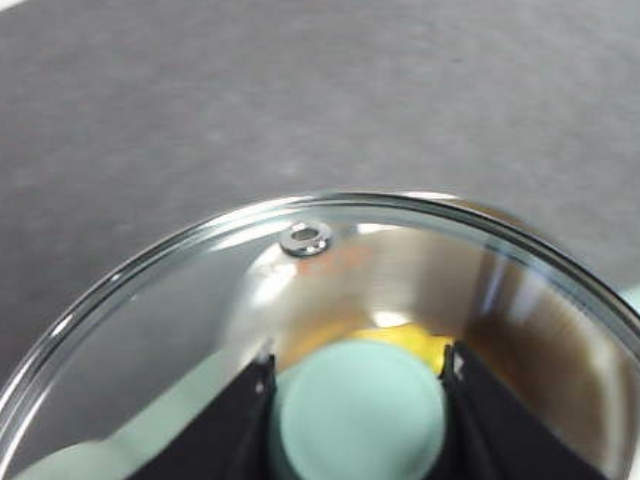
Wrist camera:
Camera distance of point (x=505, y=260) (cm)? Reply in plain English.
The distance from the camera to point (x=505, y=260) is 16.8 cm.
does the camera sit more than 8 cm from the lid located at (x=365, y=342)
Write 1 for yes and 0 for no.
1
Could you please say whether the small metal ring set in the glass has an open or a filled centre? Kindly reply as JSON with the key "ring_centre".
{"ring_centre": "open"}
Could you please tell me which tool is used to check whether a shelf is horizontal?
A spirit level
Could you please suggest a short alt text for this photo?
A gripper's view of a clear glass lid with a metal rim, above a plain grey surface.
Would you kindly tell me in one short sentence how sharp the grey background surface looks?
The grey background surface looks soft and slightly blurry.
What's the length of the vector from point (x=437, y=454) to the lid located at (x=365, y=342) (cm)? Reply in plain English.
The real-world distance between point (x=437, y=454) and the lid located at (x=365, y=342) is approximately 2.1 cm.
